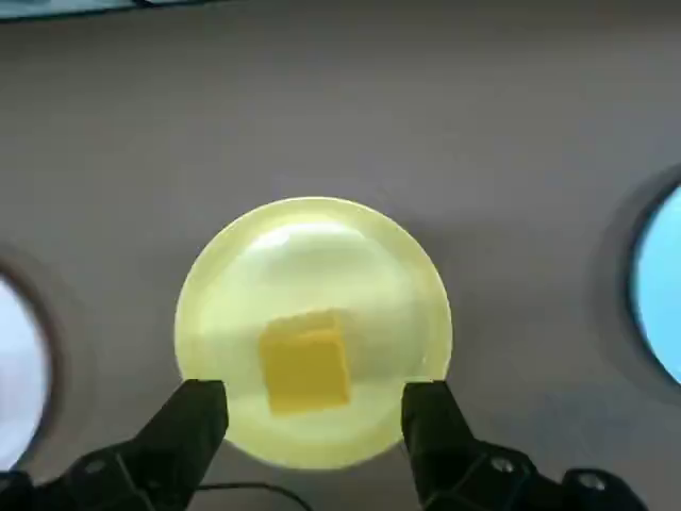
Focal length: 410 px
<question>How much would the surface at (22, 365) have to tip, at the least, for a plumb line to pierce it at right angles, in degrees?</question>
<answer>10</answer>
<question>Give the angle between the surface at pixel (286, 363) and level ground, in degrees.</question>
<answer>2</answer>
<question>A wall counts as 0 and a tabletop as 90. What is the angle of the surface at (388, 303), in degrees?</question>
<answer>85</answer>
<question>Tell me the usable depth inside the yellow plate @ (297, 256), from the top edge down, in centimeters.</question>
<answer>1.1</answer>
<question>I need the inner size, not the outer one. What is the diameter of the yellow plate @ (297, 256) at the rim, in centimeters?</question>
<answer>17.3</answer>
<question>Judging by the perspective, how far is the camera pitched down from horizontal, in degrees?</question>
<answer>87</answer>
